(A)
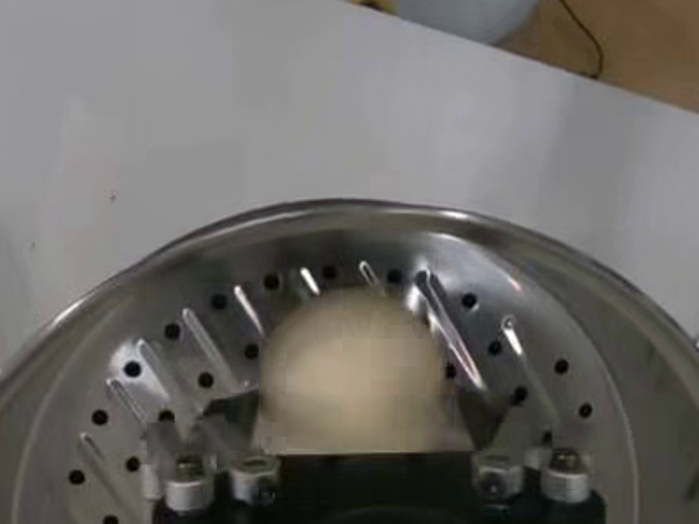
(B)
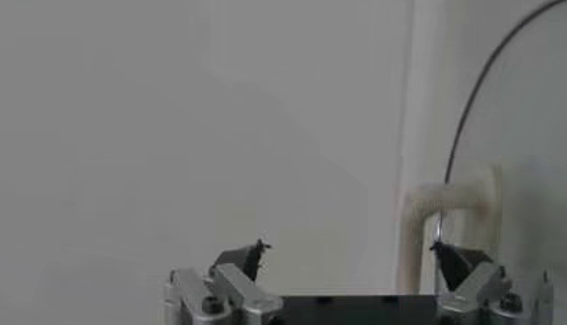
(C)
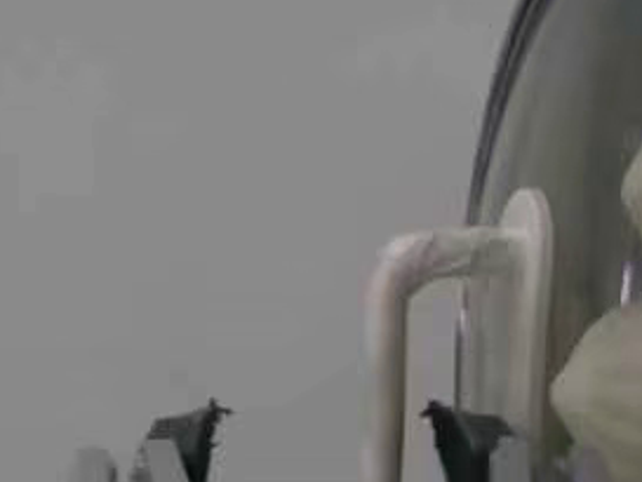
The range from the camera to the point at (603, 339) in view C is 29.9cm.
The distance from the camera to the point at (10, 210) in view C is 52.3cm.
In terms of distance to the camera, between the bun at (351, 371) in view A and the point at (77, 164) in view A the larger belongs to the point at (77, 164) in view A.
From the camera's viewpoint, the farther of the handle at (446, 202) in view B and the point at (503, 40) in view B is the point at (503, 40) in view B.
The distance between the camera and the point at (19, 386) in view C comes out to 50.8cm.
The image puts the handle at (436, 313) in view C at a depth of 56.1cm.
